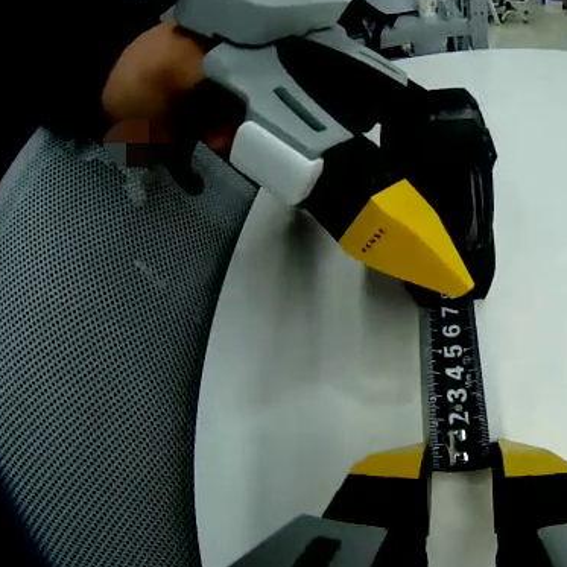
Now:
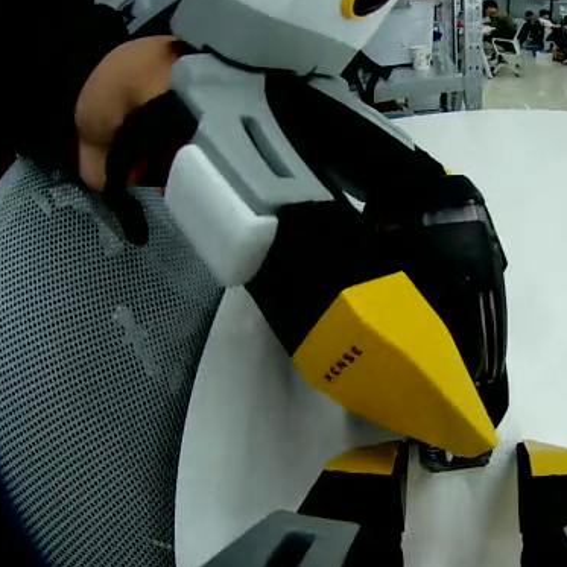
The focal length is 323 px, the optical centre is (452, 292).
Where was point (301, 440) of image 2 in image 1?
[319, 328]
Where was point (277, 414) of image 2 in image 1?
[297, 309]
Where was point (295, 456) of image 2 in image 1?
[313, 343]
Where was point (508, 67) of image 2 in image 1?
[516, 14]
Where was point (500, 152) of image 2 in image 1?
[502, 86]
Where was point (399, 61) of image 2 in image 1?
[403, 9]
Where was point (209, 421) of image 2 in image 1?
[233, 327]
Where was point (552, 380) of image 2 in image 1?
[544, 270]
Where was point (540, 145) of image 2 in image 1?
[541, 80]
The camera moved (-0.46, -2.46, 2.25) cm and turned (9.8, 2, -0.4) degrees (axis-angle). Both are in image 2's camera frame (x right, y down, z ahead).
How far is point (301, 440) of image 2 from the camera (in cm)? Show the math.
In image 1: (319, 328)
Lens distortion: too large to triangulate
Depth ≈ 12.8 cm
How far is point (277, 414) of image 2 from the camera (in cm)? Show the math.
In image 1: (297, 309)
Lens distortion: too large to triangulate
Depth ≈ 13.6 cm
